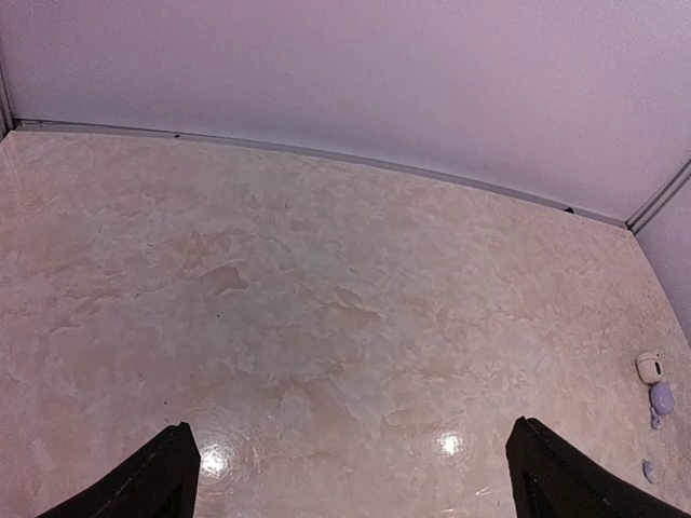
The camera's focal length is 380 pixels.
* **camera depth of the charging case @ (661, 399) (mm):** 371
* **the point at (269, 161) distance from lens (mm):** 433
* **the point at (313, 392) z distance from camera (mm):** 284
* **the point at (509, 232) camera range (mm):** 492
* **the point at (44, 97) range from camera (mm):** 365
